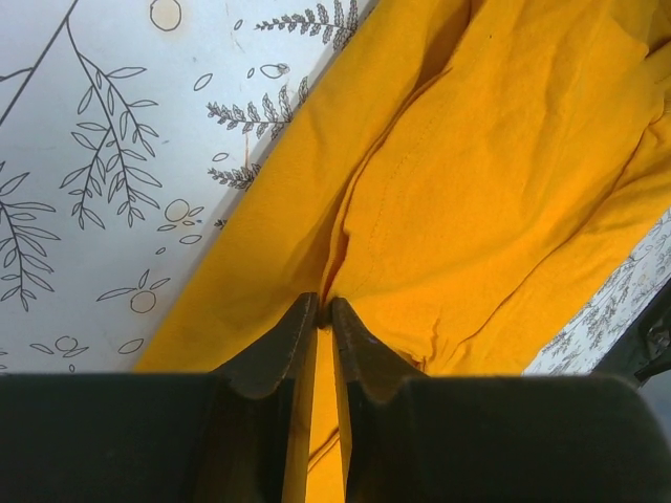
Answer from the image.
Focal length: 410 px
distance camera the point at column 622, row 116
Maybe 213 millimeters.

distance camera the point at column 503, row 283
Maybe 205 millimeters.

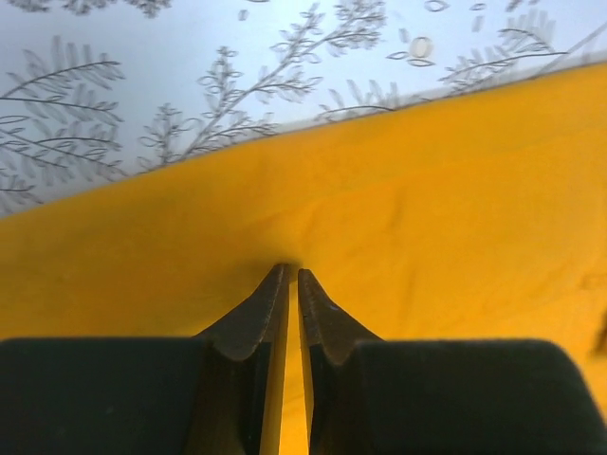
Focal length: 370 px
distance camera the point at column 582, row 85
Maybe 158 millimeters.

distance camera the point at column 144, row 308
Maybe 141 millimeters.

